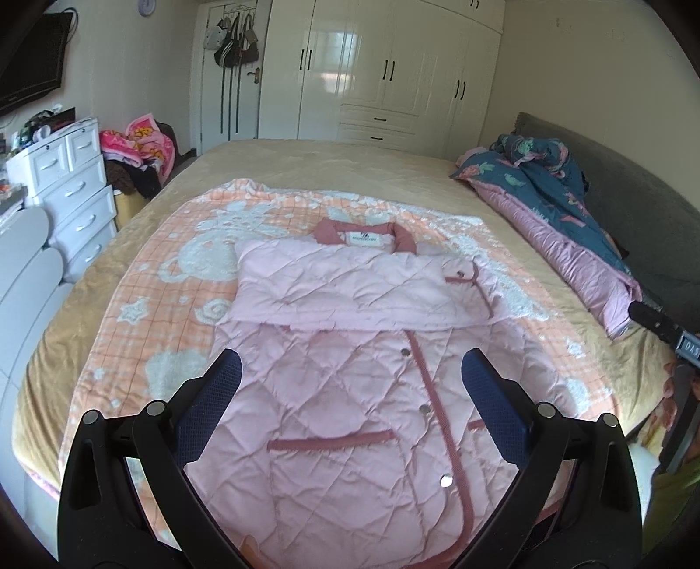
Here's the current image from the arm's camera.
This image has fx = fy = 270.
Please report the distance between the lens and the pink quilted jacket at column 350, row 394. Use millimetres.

Approximately 311 millimetres

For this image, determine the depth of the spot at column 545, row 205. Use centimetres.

Approximately 91.8 centimetres

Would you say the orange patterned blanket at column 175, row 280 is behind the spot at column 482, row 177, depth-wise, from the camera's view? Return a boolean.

False

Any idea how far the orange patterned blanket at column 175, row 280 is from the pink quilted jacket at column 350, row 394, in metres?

Approximately 0.386 metres

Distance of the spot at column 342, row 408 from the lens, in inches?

Approximately 11.5 inches

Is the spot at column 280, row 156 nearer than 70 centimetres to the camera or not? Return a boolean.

False

